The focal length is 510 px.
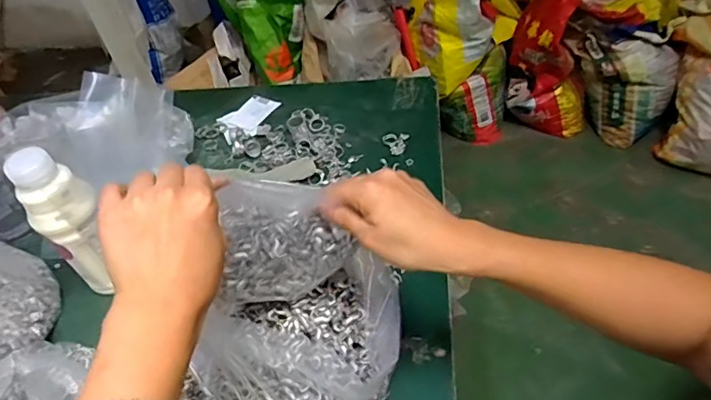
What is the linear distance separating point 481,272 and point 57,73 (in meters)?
2.64

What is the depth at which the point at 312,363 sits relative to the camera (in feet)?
1.47

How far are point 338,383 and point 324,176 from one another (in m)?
0.32

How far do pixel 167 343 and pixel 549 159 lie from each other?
173.9 centimetres

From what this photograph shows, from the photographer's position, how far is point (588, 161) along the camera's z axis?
66.55 inches

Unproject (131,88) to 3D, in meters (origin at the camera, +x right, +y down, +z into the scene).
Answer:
(-0.279, -0.138, 0.640)

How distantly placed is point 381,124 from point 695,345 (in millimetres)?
496

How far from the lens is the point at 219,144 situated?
0.77 metres

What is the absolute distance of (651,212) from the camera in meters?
1.61

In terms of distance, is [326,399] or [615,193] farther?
[615,193]

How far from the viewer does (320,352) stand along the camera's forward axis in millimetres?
455

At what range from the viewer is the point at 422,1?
155.6cm

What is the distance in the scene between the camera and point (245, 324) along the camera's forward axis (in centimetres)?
47.9

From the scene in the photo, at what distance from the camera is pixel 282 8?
62.36 inches

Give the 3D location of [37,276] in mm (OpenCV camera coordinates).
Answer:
(-370, 90, 594)

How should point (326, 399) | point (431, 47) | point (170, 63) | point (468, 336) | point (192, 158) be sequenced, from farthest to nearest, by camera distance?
point (170, 63), point (431, 47), point (468, 336), point (192, 158), point (326, 399)

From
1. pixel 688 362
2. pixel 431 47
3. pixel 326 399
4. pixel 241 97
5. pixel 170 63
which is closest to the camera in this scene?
pixel 688 362

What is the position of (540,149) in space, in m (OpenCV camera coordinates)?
(0.667, -0.179, 1.825)

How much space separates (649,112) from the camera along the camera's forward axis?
1.67m

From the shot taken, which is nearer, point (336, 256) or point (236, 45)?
point (336, 256)

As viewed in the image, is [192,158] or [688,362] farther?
[192,158]

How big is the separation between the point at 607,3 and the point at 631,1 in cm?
6.6

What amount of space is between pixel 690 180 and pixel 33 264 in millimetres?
1748
